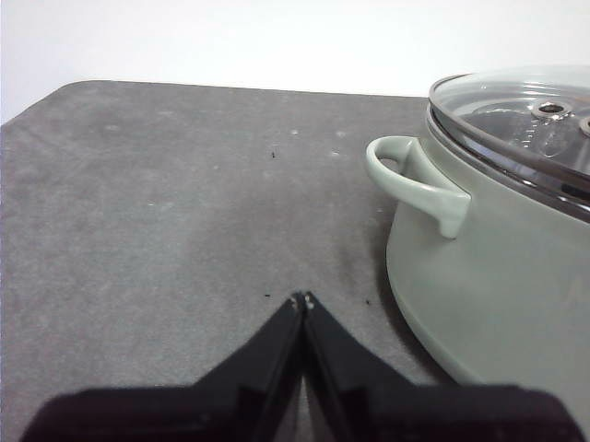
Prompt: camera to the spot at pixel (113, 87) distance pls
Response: about 701 millimetres

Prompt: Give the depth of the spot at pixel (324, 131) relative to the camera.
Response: about 587 millimetres

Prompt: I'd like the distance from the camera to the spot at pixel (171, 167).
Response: about 466 millimetres

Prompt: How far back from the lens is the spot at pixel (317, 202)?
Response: about 421 millimetres

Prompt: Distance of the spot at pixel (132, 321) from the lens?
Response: about 276 millimetres

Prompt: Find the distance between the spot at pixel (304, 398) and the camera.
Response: about 232 millimetres

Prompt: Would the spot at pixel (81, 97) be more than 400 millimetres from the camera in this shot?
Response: yep

